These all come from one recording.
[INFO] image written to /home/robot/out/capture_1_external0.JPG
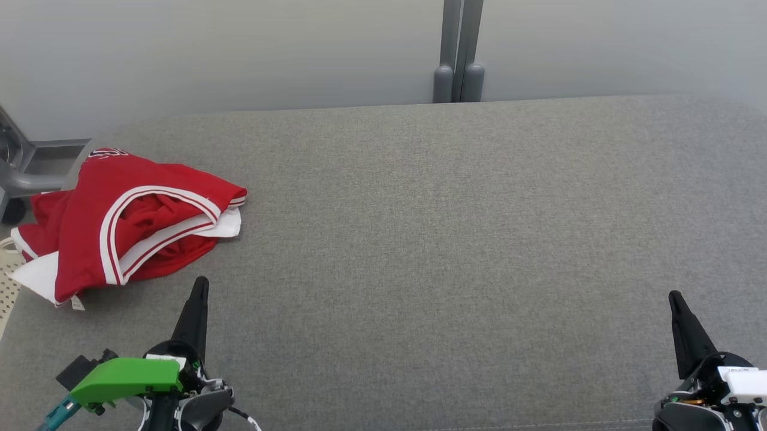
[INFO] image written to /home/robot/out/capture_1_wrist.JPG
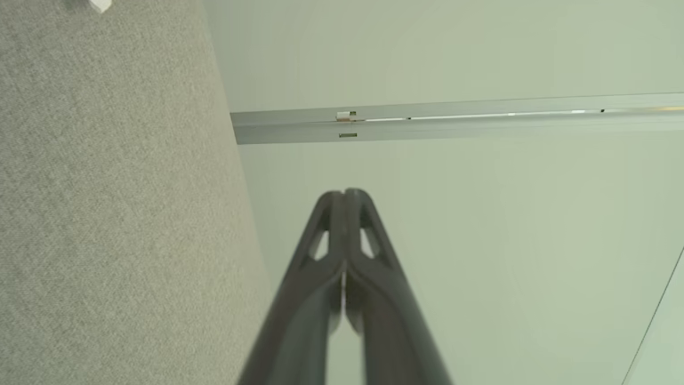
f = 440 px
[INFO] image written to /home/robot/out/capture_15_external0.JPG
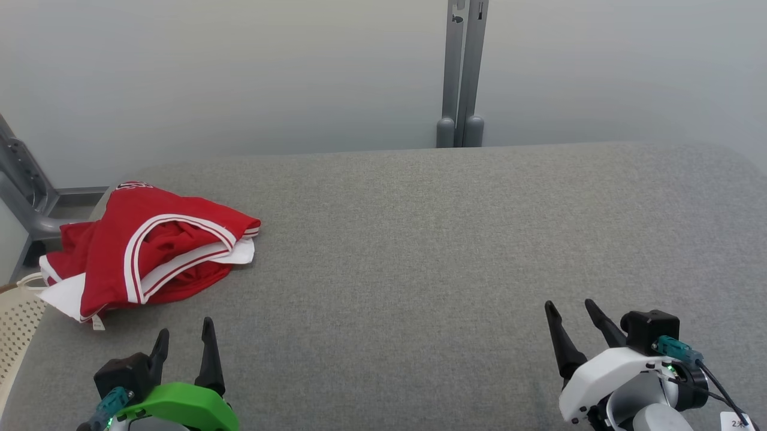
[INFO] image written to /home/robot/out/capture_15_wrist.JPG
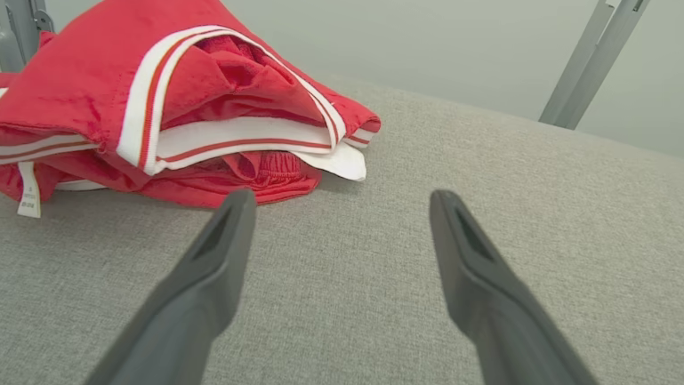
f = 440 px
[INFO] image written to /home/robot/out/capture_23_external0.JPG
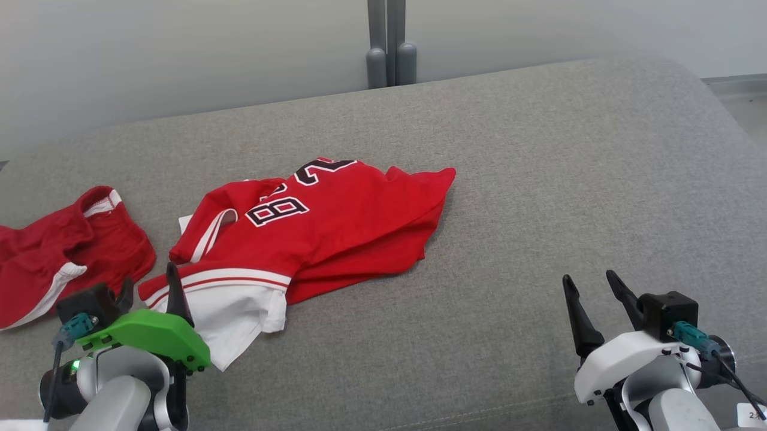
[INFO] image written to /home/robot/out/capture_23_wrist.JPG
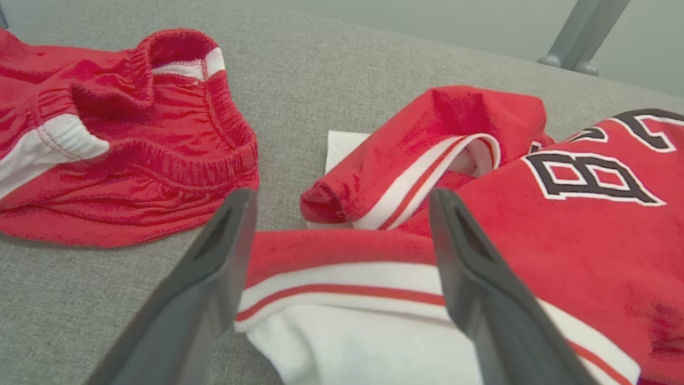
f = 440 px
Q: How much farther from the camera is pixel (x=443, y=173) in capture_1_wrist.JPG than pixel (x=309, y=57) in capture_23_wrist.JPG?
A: 525 mm
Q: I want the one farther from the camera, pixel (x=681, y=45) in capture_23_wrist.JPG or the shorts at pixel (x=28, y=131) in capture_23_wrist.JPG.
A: pixel (x=681, y=45) in capture_23_wrist.JPG
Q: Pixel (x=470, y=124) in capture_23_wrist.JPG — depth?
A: 219 mm
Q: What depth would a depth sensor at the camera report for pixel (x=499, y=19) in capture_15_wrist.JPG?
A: 722 mm
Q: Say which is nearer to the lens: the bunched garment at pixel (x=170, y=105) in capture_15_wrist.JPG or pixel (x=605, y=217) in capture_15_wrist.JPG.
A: the bunched garment at pixel (x=170, y=105) in capture_15_wrist.JPG
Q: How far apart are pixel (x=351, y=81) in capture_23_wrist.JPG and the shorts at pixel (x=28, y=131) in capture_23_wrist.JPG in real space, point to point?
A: 218 mm
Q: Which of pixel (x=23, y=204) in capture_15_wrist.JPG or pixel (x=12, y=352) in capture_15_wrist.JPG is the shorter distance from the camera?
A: pixel (x=12, y=352) in capture_15_wrist.JPG
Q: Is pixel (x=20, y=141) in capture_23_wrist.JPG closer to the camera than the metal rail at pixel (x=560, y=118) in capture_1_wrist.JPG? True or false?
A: true
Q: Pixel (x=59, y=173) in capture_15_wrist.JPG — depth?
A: 248 mm
